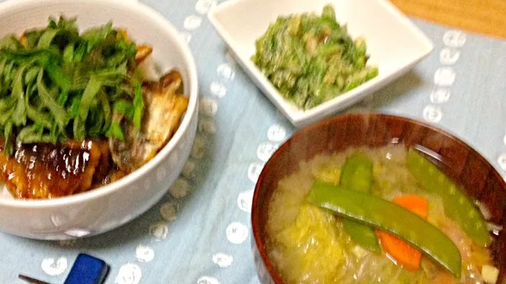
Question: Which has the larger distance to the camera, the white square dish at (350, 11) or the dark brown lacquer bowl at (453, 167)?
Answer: The white square dish.

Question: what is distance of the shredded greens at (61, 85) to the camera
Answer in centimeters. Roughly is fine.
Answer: About 35 cm.

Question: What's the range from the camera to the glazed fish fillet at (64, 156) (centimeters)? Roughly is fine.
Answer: About 34 cm.

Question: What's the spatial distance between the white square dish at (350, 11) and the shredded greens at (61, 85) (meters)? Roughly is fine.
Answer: About 0.21 m.

